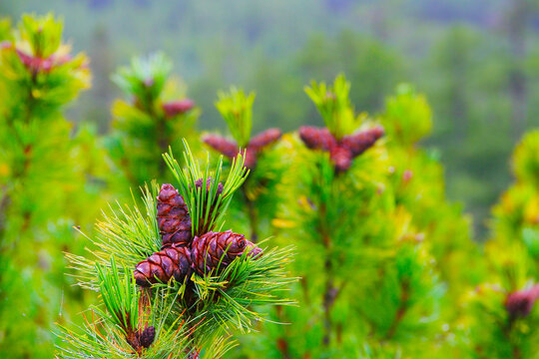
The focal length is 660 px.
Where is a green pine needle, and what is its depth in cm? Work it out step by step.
Position in the image: (245, 289)
Opposite edges: (202, 311), (291, 259)
Apparent size = √((291 − 202)² + (311 − 259)²) = 103 px
Real size ≈ 7.3 cm
Distance = focal length × real size ÷ apparent size = 660 × 7.3 ÷ 103 = 46.8 cm
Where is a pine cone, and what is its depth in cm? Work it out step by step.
Position in the image: (220, 250)
Opposite edges: (191, 256), (253, 243)
Apparent size = √((253 − 191)² + (256 − 243)²) = 63 px
Real size ≈ 4.2 cm
Distance = focal length × real size ÷ apparent size = 660 × 4.2 ÷ 63 = 44.0 cm
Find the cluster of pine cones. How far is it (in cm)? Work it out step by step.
Position in the image: (187, 245)
Opposite edges: (137, 264), (260, 248)
Apparent size = √((260 − 137)² + (264 − 248)²) = 124 px
Real size ≈ 8.3 cm
Distance = focal length × real size ÷ apparent size = 660 × 8.3 ÷ 124 = 44.2 cm
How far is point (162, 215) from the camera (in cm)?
45.8
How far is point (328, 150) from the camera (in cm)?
68.8
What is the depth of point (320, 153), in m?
0.681
